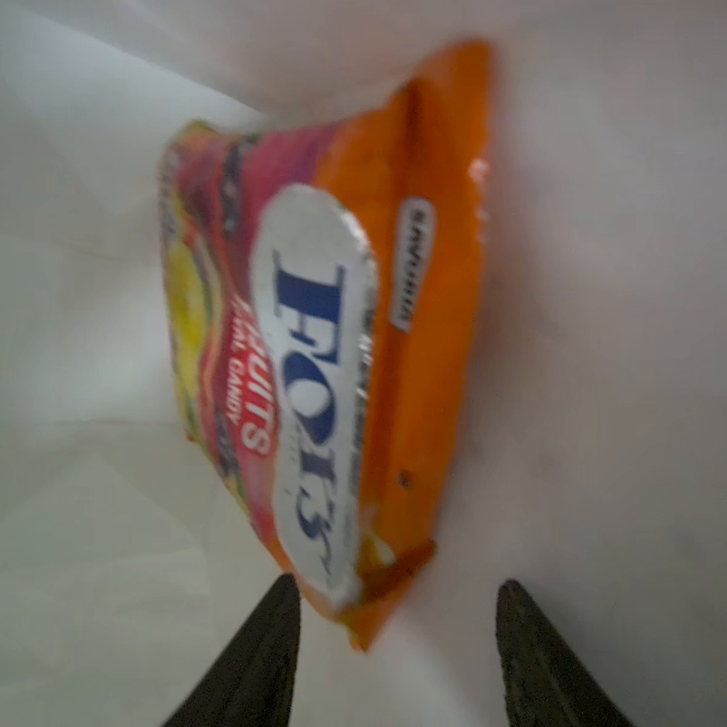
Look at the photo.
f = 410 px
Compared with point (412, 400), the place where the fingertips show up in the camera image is lower.
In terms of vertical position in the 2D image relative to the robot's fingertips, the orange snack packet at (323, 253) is further up.
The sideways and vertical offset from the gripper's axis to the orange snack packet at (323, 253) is 1.3 centimeters to the left and 7.0 centimeters up.
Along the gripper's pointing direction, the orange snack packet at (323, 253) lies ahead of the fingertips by 1.8 centimeters.
